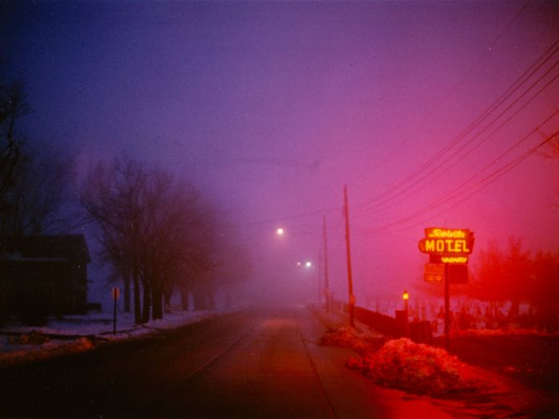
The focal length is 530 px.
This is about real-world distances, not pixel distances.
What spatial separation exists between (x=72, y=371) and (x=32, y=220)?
130 ft

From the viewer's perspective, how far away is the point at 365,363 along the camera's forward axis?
16.5 meters

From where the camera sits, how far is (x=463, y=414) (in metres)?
10.3

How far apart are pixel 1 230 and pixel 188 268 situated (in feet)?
54.3

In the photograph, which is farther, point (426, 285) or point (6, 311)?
point (426, 285)

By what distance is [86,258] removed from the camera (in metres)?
55.1

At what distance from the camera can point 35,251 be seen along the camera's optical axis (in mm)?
49305

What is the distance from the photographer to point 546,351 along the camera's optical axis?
20.6 meters

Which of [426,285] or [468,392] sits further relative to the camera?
[426,285]

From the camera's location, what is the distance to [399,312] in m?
27.0

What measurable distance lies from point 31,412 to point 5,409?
2.37ft

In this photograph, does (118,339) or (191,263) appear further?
(191,263)

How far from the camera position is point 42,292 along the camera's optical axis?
44.4 metres

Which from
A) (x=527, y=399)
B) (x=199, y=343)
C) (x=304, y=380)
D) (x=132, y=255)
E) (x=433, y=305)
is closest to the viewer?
(x=527, y=399)

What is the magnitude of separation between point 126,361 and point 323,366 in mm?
6679

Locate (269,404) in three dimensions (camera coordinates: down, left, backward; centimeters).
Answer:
(396, 21, -1082)

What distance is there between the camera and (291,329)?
35589 mm

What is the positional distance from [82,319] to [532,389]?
36786 mm

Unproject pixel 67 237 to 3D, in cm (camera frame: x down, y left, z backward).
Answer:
(275, 2086, -5264)

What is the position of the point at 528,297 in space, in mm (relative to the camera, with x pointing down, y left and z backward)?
(7958, -22429, -47883)

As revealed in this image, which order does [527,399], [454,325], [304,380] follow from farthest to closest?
[454,325]
[304,380]
[527,399]

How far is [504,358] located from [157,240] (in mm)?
28743

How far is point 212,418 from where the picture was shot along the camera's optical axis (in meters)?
9.36
